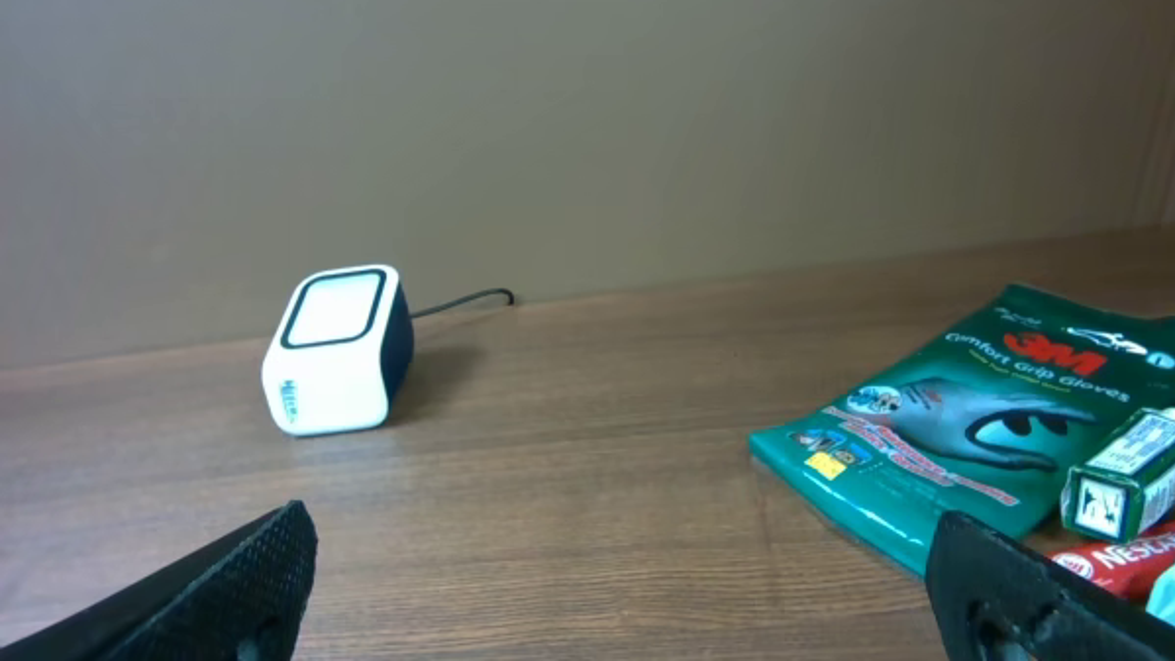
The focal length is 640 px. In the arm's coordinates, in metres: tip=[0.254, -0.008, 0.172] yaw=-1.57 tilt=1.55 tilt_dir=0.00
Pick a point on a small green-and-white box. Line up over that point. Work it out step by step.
Small green-and-white box: pixel (1142, 469)
Going straight down, the gripper lands: below the picture
Error right in the picture ≈ 0.216 m
Error up in the picture ≈ 0.154 m
Picture right, in the arm's axes = (cos(yaw), sin(yaw)) = (cos(-1.57), sin(-1.57)) = (0.001, -1.000)
Picture up, in the arm's axes = (-sin(yaw), cos(yaw)) = (1.000, 0.001)
Move = error right * picture right + error up * picture up = 0.216 * (0.001, -1.000) + 0.154 * (1.000, 0.001) = (0.154, -0.216) m
New position = tip + move = (0.254, -0.008) + (0.154, -0.216) = (0.408, -0.224) m
Distance to move = sqrt(0.154^2 + (-0.216)^2) = 0.265 m
Lined up to begin with (within 0.02 m)? 0.265 >= 0.02, so no
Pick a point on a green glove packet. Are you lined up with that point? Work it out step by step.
Green glove packet: pixel (981, 426)
Going straight down, the gripper lands: below the picture
Error right in the picture ≈ 0.185 m
Error up in the picture ≈ 0.229 m
Picture right, in the arm's axes = (cos(yaw), sin(yaw)) = (cos(-1.57), sin(-1.57)) = (0.001, -1.000)
Picture up, in the arm's axes = (-sin(yaw), cos(yaw)) = (1.000, 0.001)
Move = error right * picture right + error up * picture up = 0.185 * (0.001, -1.000) + 0.229 * (1.000, 0.001) = (0.229, -0.185) m
New position = tip + move = (0.254, -0.008) + (0.229, -0.185) = (0.483, -0.193) m
Distance to move = sqrt(0.229^2 + (-0.185)^2) = 0.294 m
Lined up (within 0.02 m)? 0.294 >= 0.02, so no
